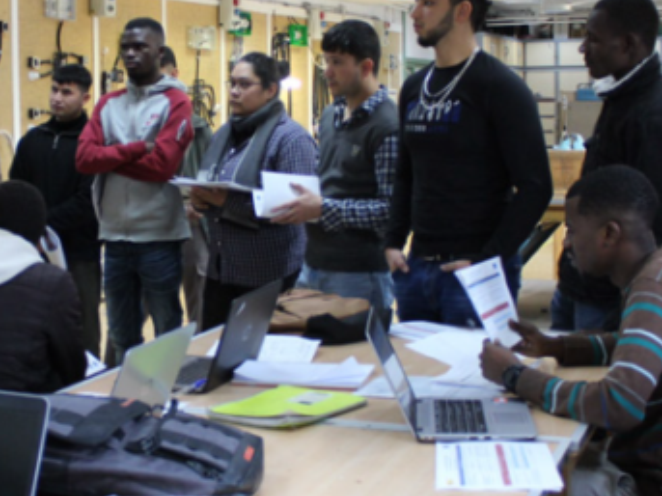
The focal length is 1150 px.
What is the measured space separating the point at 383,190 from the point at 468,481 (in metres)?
1.78

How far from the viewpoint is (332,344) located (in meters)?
3.26

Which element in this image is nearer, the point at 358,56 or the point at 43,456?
the point at 43,456

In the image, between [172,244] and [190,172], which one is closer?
[172,244]

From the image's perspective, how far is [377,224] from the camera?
374cm

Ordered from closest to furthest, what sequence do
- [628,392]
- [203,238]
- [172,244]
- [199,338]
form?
[628,392]
[199,338]
[172,244]
[203,238]

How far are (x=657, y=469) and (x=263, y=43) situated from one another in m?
10.2

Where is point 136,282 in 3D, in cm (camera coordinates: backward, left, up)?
(-428, 73, -13)

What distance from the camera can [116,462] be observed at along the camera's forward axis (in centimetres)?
184

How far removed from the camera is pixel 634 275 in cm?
259

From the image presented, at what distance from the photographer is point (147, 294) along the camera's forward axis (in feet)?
14.0

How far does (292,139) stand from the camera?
3.98 m

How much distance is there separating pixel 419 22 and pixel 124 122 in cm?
130

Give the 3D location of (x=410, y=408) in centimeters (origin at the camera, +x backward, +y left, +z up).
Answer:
(-242, -16, -33)

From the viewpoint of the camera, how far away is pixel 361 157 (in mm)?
3851

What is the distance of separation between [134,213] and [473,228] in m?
1.37

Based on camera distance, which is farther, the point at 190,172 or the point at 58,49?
the point at 58,49

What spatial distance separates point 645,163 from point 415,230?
677 mm

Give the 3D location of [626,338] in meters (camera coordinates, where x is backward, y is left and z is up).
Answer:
(-2.44, -0.60, -0.18)

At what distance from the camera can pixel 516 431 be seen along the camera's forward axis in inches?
93.2

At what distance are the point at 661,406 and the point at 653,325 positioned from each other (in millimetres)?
220

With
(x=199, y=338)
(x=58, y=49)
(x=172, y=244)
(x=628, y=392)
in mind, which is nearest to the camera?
(x=628, y=392)

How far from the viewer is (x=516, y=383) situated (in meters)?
2.59
